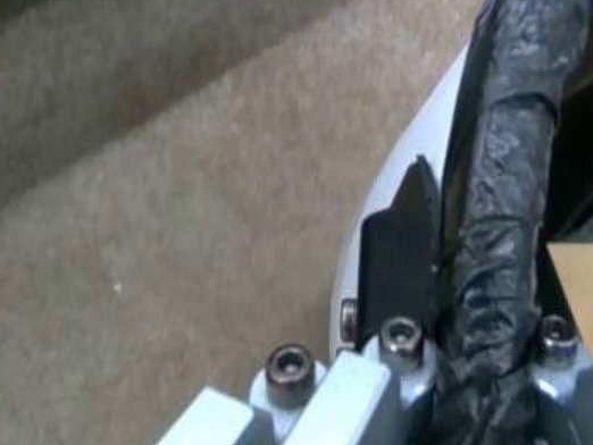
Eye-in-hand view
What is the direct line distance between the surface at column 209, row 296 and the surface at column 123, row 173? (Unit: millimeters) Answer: Roughly 102mm.
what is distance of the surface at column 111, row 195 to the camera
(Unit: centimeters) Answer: I'd say 44.9cm.
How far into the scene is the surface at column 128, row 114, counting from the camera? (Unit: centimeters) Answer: About 47.3cm from the camera.
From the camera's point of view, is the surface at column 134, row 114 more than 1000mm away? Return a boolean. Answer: False
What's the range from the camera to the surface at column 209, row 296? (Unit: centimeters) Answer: I'd say 43.0cm.
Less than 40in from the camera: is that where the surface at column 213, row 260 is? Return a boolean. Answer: True
